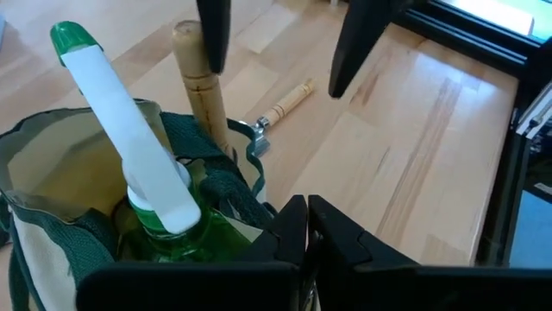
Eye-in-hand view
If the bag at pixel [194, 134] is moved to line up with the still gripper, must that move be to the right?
yes
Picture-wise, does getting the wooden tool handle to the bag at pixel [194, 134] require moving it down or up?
down
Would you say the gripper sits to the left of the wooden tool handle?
no
